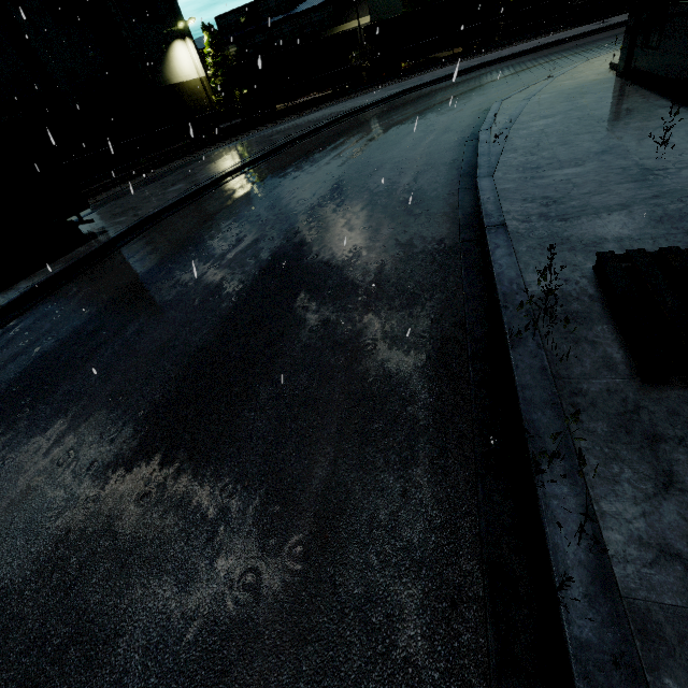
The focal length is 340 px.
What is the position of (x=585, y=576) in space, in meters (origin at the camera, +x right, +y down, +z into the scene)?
(1.46, 1.41, 2.08)

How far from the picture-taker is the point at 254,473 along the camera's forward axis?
353 centimetres

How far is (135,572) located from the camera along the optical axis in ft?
9.98

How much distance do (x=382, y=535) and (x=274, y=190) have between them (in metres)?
12.0

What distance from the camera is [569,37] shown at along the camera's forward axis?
24281 millimetres

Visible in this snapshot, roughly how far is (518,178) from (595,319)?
4.70 m

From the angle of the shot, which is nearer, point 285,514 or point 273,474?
point 285,514

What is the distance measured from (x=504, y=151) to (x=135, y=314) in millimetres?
9436

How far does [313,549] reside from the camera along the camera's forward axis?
2.84 meters

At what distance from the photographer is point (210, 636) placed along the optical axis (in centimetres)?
255

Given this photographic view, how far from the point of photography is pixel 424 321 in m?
4.72

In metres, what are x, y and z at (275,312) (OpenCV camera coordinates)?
(-1.16, -0.54, 5.85)

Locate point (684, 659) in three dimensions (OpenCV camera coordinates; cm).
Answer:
(174, 162, 176)

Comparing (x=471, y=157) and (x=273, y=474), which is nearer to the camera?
(x=273, y=474)

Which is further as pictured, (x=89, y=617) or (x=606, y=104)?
(x=606, y=104)

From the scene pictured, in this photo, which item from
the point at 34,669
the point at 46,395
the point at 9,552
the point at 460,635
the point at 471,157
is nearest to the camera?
the point at 460,635

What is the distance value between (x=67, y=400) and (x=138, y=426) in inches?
71.5

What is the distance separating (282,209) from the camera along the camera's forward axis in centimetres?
1028

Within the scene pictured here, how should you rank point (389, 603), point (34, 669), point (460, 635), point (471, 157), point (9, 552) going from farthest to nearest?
1. point (471, 157)
2. point (9, 552)
3. point (34, 669)
4. point (389, 603)
5. point (460, 635)

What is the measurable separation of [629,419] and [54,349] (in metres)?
8.94

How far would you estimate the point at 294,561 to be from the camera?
280cm

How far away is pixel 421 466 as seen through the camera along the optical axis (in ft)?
10.4

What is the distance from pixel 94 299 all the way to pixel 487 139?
36.7 ft
